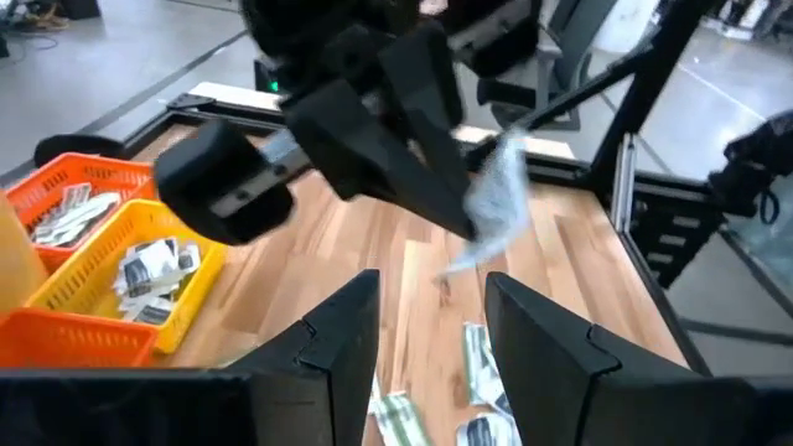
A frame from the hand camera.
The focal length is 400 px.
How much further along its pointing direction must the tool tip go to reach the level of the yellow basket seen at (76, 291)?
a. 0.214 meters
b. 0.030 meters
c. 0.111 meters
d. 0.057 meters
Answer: a. 0.214 meters
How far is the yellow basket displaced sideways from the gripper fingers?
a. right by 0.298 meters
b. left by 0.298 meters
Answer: b. left by 0.298 meters
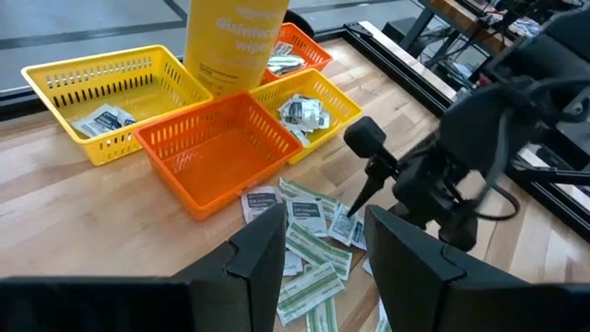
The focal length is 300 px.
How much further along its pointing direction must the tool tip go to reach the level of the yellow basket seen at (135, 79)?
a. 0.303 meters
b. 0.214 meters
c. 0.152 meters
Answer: a. 0.303 meters
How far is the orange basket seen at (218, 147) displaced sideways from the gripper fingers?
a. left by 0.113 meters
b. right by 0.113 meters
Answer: a. left by 0.113 meters
